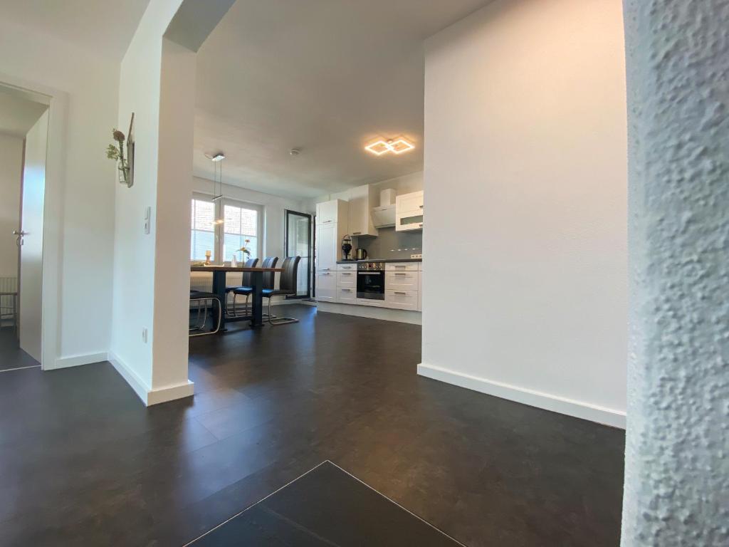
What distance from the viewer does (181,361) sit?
5.96ft

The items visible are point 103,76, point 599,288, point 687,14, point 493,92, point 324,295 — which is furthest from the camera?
point 324,295

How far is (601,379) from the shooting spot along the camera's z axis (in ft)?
5.20

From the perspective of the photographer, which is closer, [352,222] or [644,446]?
[644,446]

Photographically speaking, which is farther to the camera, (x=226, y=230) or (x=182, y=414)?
(x=226, y=230)

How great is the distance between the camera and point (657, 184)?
0.78 ft

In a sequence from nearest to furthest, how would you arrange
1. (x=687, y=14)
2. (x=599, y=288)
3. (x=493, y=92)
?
1. (x=687, y=14)
2. (x=599, y=288)
3. (x=493, y=92)

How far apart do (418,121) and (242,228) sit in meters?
4.52

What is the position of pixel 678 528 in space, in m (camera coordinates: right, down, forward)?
(0.22, 0.18, 0.22)

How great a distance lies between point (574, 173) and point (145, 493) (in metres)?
2.33

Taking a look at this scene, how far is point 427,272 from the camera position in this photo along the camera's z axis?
7.39ft

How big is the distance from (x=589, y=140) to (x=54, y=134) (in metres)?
3.50

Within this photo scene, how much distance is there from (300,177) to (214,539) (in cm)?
553

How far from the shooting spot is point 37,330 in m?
2.47

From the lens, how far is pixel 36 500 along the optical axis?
1.00 meters

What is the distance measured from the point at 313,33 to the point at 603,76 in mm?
1906

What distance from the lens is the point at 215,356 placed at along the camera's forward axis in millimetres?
2676

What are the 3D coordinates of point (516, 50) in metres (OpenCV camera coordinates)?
(0.92, -1.35, 1.89)

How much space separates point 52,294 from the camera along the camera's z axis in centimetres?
228

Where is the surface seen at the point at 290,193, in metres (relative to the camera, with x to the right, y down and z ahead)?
(-1.63, -1.77, 6.93)

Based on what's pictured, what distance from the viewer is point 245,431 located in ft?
4.73

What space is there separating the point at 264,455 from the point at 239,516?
31cm
